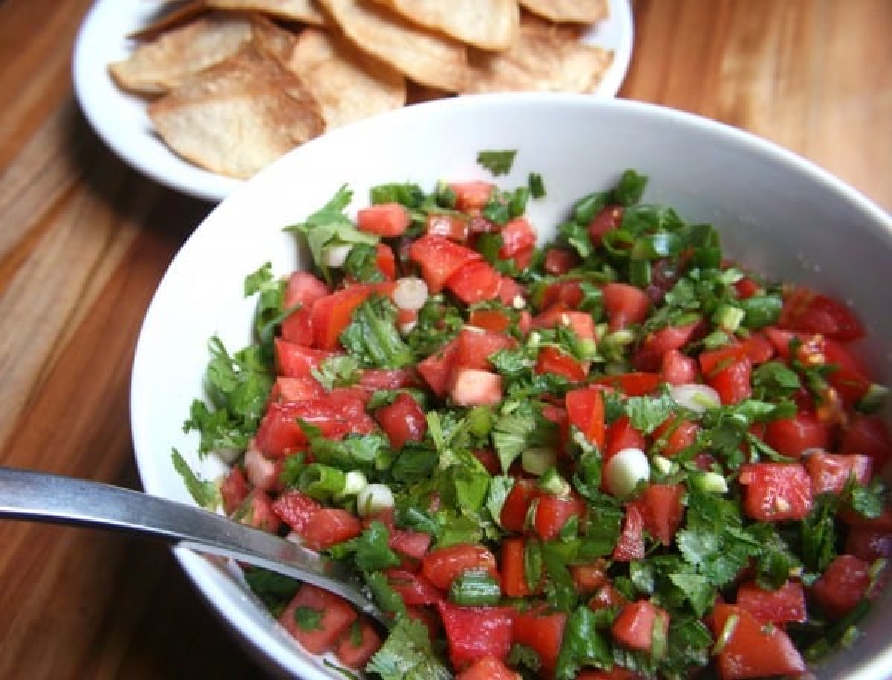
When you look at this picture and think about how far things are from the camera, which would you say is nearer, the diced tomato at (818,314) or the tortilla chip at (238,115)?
diced tomato
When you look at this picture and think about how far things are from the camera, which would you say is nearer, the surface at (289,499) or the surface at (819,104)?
surface at (289,499)
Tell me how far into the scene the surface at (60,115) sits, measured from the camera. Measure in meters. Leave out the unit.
0.535
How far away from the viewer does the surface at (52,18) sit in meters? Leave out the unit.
0.574
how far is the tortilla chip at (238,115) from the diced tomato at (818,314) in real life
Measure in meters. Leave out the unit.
0.216
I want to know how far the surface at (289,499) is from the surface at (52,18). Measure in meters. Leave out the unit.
0.306
